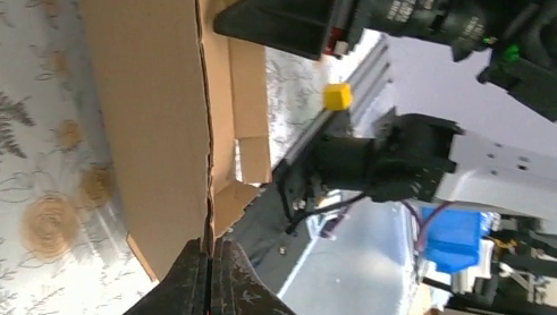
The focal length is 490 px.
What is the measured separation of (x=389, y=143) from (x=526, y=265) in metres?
1.195

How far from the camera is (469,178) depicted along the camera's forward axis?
19.64 inches

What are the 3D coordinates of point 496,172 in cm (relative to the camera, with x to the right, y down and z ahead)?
(20.8, 1.6, 49.7)

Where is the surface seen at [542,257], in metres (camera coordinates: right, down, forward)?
(0.745, 0.288, 1.453)

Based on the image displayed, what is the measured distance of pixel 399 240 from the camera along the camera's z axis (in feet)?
3.141

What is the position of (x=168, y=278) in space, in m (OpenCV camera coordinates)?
(-0.024, 0.026, 0.102)

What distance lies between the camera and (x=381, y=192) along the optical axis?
1.762 ft

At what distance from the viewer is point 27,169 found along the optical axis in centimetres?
26.3

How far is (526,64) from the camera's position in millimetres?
351

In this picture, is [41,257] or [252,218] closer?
[41,257]

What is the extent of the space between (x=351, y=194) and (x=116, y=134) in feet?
1.533

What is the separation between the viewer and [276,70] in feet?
1.685

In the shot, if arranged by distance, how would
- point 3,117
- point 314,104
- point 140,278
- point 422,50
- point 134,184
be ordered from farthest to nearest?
point 422,50 → point 314,104 → point 140,278 → point 134,184 → point 3,117

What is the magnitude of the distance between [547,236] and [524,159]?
105.2 cm

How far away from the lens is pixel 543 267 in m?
1.470

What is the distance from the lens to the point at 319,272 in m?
0.625

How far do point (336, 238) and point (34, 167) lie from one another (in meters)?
0.467

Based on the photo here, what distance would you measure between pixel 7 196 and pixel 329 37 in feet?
0.755

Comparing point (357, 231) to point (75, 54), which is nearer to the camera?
point (75, 54)

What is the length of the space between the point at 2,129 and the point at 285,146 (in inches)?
12.90

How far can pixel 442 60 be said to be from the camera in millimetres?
816

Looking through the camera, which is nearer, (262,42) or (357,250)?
(262,42)

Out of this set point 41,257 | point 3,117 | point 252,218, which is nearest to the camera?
point 3,117
